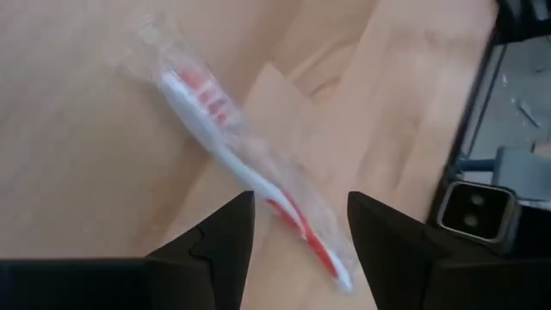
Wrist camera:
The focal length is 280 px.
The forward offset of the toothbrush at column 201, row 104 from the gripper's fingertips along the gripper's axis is 25 mm.
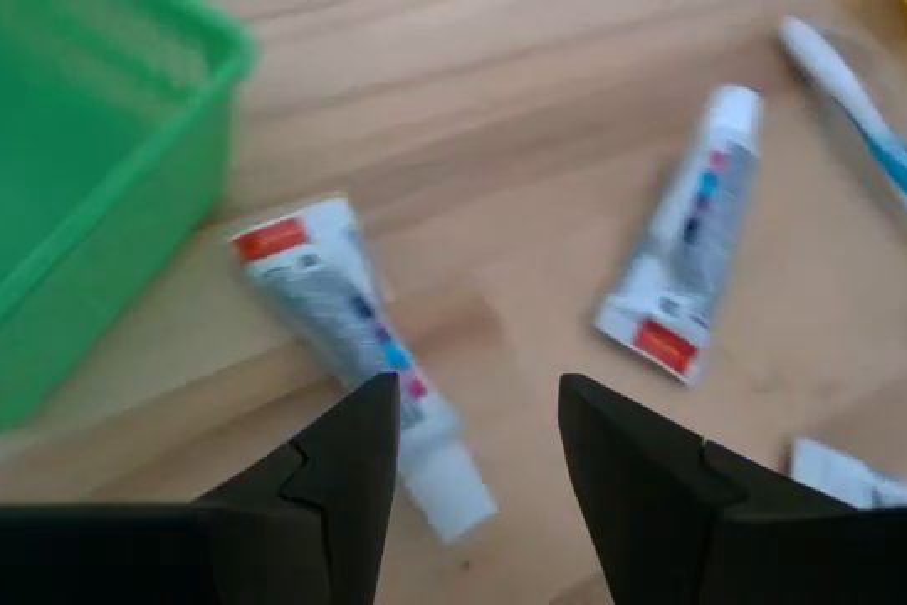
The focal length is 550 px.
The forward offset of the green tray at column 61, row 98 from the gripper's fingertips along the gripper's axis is 76 mm.
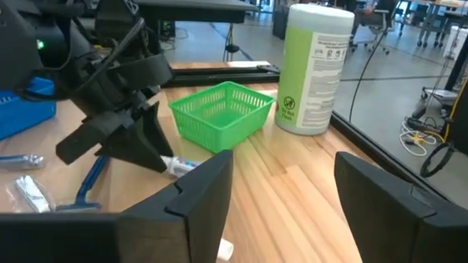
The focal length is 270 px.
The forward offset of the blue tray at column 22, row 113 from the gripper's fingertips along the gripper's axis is 263 mm.
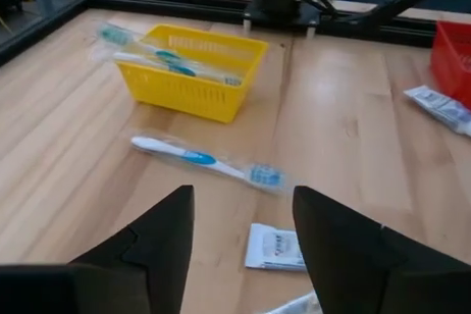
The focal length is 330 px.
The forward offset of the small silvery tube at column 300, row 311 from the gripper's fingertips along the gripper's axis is 69 mm.
